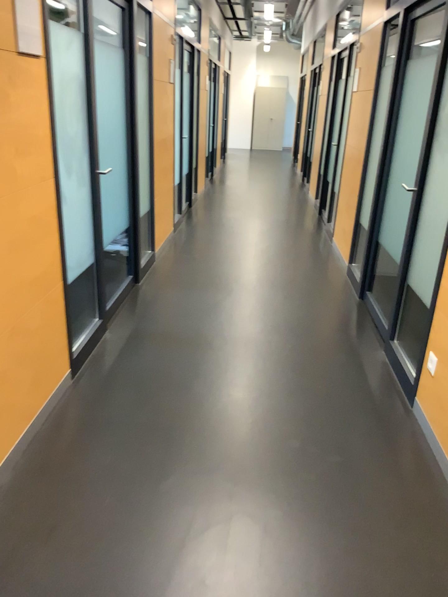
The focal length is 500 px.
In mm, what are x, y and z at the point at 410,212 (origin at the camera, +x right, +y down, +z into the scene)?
(1005, -458, 2693)

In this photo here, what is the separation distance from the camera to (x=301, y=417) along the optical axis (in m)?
2.47

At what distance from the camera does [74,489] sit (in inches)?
76.7

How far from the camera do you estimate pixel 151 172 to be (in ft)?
14.9

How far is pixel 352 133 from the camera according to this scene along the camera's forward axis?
4770 millimetres

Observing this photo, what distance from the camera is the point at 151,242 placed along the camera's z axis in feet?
15.5

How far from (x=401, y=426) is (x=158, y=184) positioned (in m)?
3.26

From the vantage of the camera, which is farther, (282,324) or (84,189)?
(282,324)

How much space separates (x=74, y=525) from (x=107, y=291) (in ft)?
7.00

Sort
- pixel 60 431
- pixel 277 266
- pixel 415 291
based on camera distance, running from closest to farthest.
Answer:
pixel 60 431, pixel 415 291, pixel 277 266

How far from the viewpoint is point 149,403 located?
252 cm

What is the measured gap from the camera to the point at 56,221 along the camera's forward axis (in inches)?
93.0

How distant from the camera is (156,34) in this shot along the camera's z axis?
418cm

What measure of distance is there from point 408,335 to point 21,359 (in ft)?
6.54

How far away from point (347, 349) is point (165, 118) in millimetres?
2850

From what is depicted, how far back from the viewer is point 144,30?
4.02 meters

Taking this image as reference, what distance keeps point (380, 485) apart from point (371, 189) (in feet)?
8.09

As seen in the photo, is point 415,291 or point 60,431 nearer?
point 60,431

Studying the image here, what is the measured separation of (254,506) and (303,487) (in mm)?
233

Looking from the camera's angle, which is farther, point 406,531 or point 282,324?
point 282,324

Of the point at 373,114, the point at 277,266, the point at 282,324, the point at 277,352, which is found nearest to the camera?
the point at 277,352

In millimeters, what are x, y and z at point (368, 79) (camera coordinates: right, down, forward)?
(1224, -1854, 4238)

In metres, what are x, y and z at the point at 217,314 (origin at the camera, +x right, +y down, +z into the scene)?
(-0.06, 0.13, 3.58)
